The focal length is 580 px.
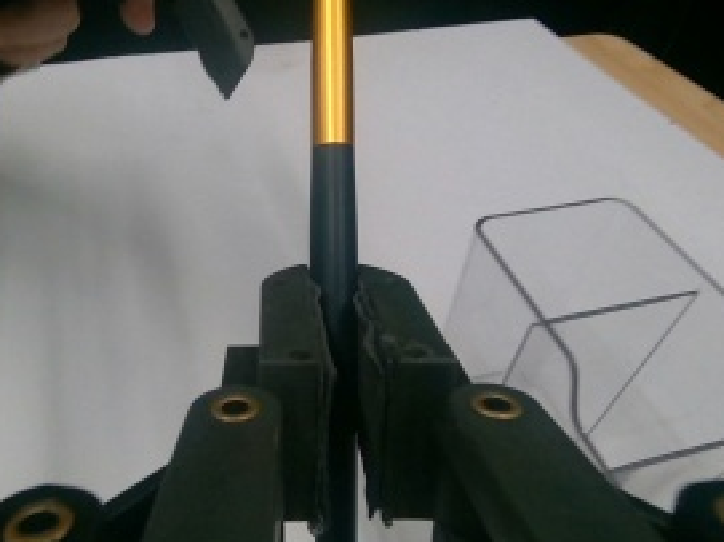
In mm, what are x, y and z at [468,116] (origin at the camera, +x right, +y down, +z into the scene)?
(79, -118, 459)

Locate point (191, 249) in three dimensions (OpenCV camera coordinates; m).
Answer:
(-0.098, -0.012, 0.321)

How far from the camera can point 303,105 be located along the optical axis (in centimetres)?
44.6

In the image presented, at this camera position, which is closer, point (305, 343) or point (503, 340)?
point (305, 343)

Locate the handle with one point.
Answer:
(332, 225)

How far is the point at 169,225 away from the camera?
334mm

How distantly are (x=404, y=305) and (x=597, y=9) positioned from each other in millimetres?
1410

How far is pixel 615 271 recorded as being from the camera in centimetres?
22.8

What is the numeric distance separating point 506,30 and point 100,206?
0.43 meters

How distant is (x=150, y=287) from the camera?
29.8cm

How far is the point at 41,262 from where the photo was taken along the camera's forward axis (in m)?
0.30

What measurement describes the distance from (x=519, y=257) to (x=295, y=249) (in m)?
0.15

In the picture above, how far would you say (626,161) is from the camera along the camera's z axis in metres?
0.43

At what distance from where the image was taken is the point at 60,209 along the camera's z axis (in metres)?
0.33

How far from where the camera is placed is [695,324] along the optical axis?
199 millimetres

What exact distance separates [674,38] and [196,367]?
58.73 inches

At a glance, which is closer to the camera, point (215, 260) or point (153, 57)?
point (215, 260)
